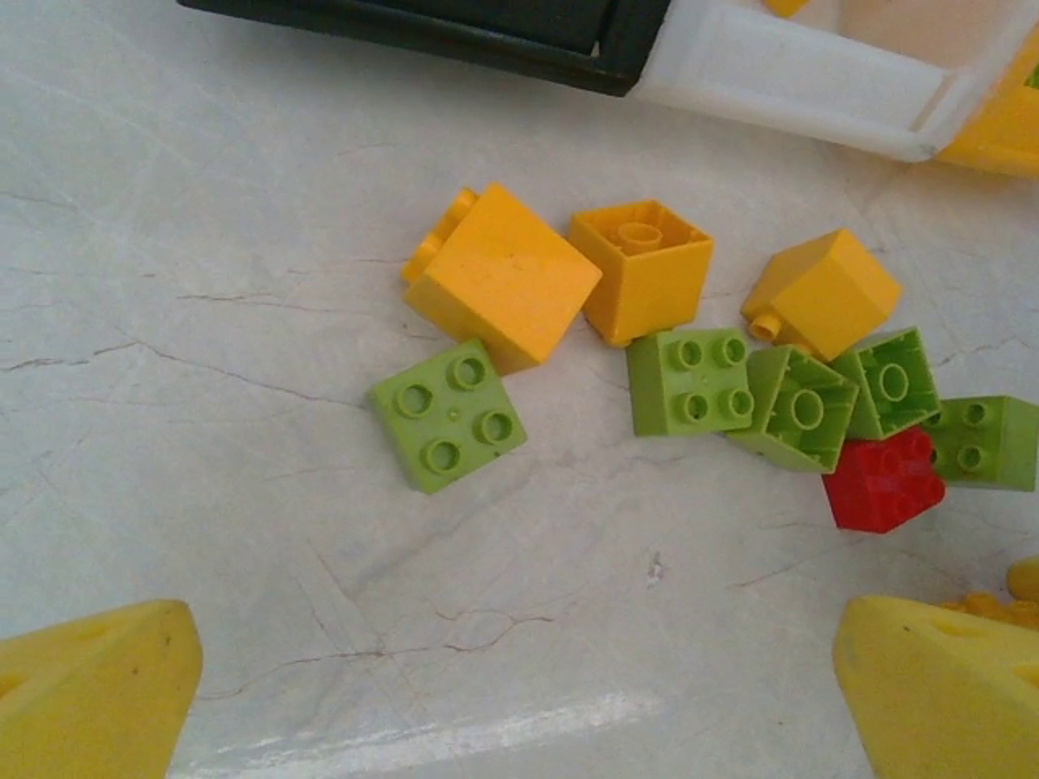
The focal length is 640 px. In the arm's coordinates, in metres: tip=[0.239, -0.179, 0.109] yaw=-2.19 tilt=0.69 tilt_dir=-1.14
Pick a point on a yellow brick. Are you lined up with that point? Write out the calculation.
Yellow brick: pixel (651, 255)
Going straight down, the gripper lands at: (390, 558)
Error right in the image ~ 0.065 m
Error up in the image ~ 0.083 m
Image right, in the arm's axes = (cos(yaw), sin(yaw)) = (cos(-2.19), sin(-2.19)) = (-0.580, -0.814)
Image up, in the arm's axes = (-sin(yaw), cos(yaw)) = (0.814, -0.580)
Move = error right * image right + error up * image up = 0.065 * (-0.580, -0.814) + 0.083 * (0.814, -0.580) = (0.030, -0.101) m
Target = tip + move = (0.239, -0.179) + (0.030, -0.101) = (0.269, -0.280) m
Length of the move = sqrt(0.030**2 + (-0.101)**2) = 0.105 m
Lined up (within 0.02 m)? 0.105 >= 0.02, so no
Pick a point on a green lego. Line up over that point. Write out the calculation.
Green lego: pixel (445, 413)
Going straight down, the gripper lands at: (390, 558)
Error right in the image ~ 0.010 m
Error up in the image ~ 0.039 m
Image right, in the arm's axes = (cos(yaw), sin(yaw)) = (cos(-2.19), sin(-2.19)) = (-0.580, -0.814)
Image up, in the arm's axes = (-sin(yaw), cos(yaw)) = (0.814, -0.580)
Move = error right * image right + error up * image up = 0.010 * (-0.580, -0.814) + 0.039 * (0.814, -0.580) = (0.026, -0.031) m
Target = tip + move = (0.239, -0.179) + (0.026, -0.031) = (0.265, -0.210) m
Length of the move = sqrt(0.026**2 + (-0.031)**2) = 0.040 m
Lined up to begin with (within 0.02 m)? 0.040 >= 0.02, so no
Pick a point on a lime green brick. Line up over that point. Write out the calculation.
Lime green brick: pixel (802, 398)
Going straight down, the gripper lands at: (390, 558)
Error right in the image ~ 0.130 m
Error up in the image ~ 0.047 m
Image right, in the arm's axes = (cos(yaw), sin(yaw)) = (cos(-2.19), sin(-2.19)) = (-0.580, -0.814)
Image up, in the arm's axes = (-sin(yaw), cos(yaw)) = (0.814, -0.580)
Move = error right * image right + error up * image up = 0.130 * (-0.580, -0.814) + 0.047 * (0.814, -0.580) = (-0.037, -0.133) m
Target = tip + move = (0.239, -0.179) + (-0.037, -0.133) = (0.202, -0.312) m
Length of the move = sqrt((-0.037)**2 + (-0.133)**2) = 0.138 m
Lined up to begin with (within 0.02 m)? 0.138 >= 0.02, so no
